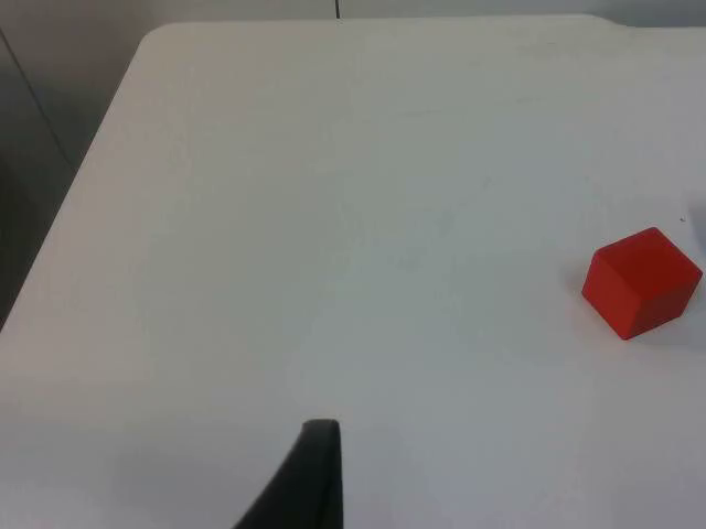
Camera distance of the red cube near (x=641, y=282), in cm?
Around 43.7cm.
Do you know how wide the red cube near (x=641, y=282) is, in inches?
Best guess: 2.6in.
